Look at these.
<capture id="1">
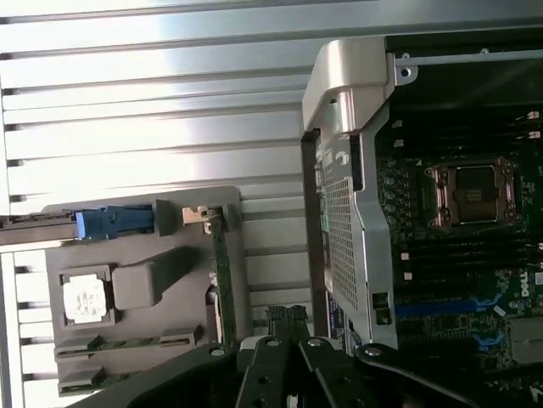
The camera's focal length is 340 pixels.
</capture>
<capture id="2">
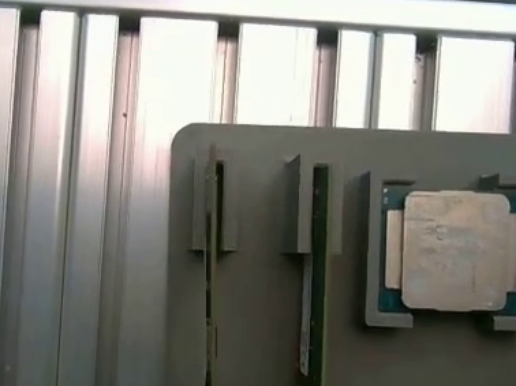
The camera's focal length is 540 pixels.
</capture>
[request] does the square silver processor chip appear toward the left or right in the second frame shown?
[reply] right
